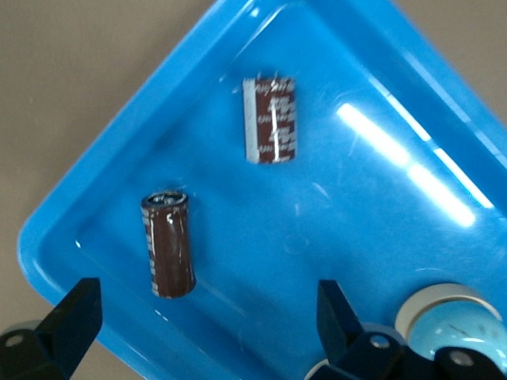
If the wrist turned the camera toward the dark cylindrical capacitor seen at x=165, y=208, would it be turning right or left?
left
If you read the photo like a line of Hebrew text, does the dark cylindrical capacitor come after or before the middle?
after
